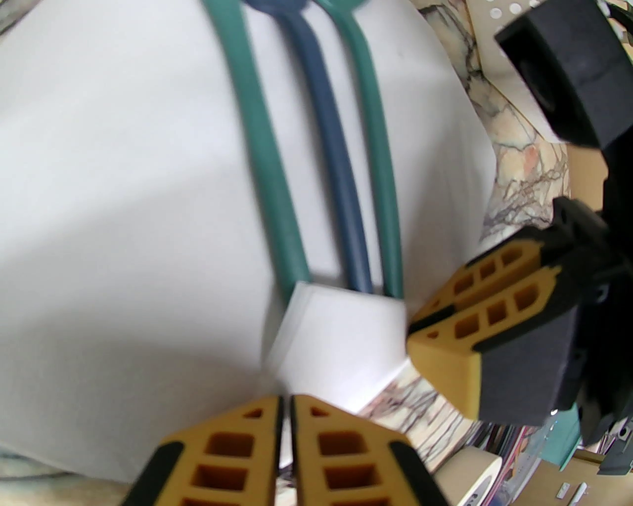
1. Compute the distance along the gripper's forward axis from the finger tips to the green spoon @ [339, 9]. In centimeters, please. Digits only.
4.7
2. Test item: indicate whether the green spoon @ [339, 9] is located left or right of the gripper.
right
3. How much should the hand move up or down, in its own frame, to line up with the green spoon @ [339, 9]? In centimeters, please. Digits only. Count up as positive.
11.1
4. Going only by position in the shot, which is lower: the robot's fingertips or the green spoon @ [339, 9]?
the robot's fingertips
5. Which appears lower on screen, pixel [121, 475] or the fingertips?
pixel [121, 475]
